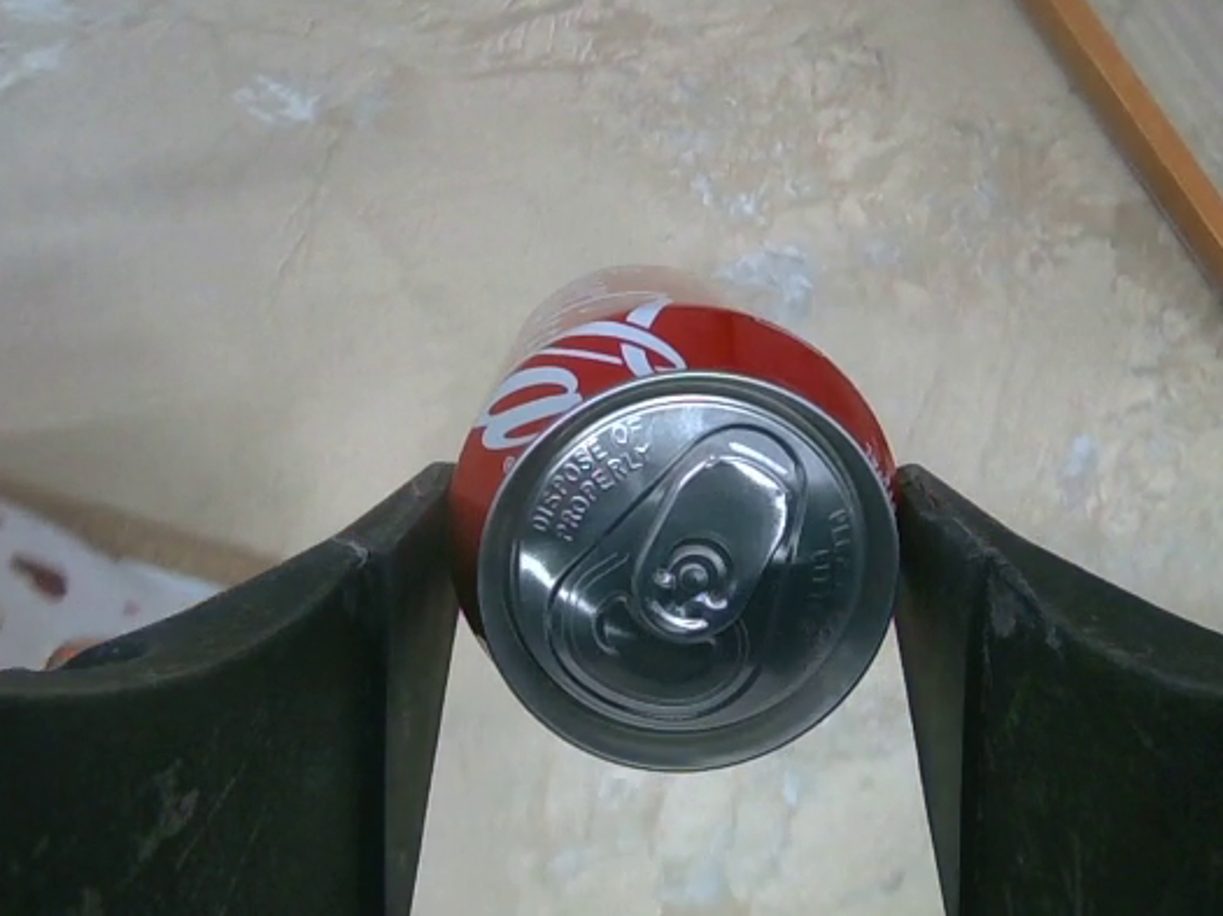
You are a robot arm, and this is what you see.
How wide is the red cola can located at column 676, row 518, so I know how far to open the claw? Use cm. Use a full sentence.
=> The true width of the red cola can located at column 676, row 518 is 6.3 cm.
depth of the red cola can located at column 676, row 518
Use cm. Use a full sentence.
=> In this image, the depth of the red cola can located at column 676, row 518 is roughly 11.6 cm.
